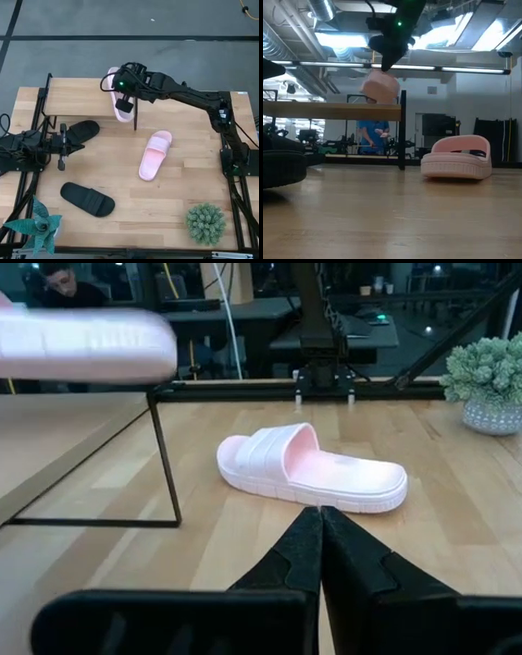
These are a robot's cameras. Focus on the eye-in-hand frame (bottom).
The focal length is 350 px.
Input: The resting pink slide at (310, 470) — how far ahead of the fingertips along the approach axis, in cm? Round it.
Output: ~29 cm
